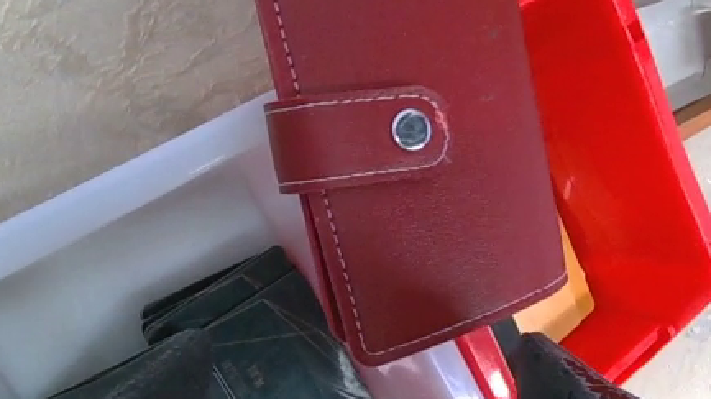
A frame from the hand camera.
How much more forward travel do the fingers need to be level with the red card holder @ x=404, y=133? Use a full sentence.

Along the gripper's pointing direction, the red card holder lies ahead of the fingertips by 3.6 centimetres.

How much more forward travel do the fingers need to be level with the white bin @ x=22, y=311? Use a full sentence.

Along the gripper's pointing direction, the white bin lies ahead of the fingertips by 3.9 centimetres.

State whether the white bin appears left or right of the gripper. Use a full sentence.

With the gripper as reference, the white bin sits to the left.

